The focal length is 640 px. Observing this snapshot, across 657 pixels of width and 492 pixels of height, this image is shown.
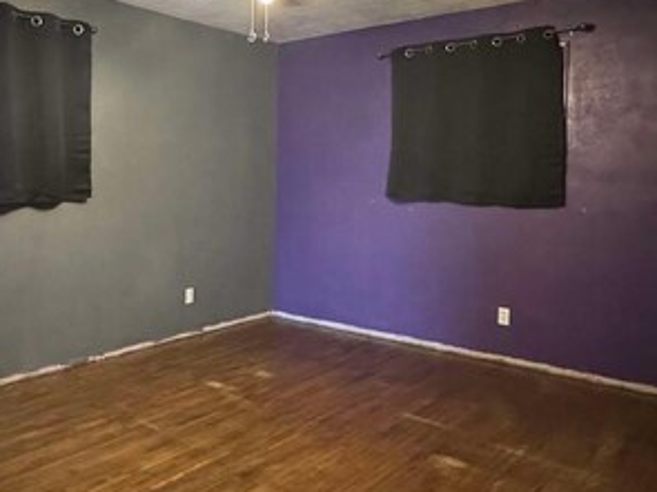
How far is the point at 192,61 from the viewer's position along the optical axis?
459 centimetres

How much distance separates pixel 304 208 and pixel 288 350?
1.34 metres

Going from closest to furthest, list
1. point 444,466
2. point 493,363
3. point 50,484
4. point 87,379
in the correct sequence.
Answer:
point 50,484 → point 444,466 → point 87,379 → point 493,363

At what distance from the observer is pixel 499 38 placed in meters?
4.39

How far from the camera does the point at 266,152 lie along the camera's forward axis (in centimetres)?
542

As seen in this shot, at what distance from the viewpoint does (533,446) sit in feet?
10.8

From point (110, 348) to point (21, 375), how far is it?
672 millimetres

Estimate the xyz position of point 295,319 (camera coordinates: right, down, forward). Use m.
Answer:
(-0.32, 0.61, 5.53)

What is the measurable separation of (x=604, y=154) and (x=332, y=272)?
2098 mm

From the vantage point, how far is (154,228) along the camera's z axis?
443 cm

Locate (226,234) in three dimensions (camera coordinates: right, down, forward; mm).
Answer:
(-848, -99, 5090)

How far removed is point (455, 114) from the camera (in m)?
4.59

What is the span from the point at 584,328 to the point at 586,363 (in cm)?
22

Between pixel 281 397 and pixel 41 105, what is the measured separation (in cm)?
220

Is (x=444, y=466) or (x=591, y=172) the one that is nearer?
(x=444, y=466)

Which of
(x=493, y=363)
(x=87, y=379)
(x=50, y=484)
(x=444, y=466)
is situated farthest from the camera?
(x=493, y=363)

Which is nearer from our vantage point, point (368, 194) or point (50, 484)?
point (50, 484)

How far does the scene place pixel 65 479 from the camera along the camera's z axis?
8.35ft

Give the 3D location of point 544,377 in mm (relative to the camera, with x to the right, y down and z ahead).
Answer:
(1281, 792, 4367)

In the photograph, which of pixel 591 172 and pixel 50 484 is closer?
pixel 50 484

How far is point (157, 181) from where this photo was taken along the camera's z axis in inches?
173

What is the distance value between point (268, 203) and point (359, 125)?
3.48ft

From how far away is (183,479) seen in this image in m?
2.65
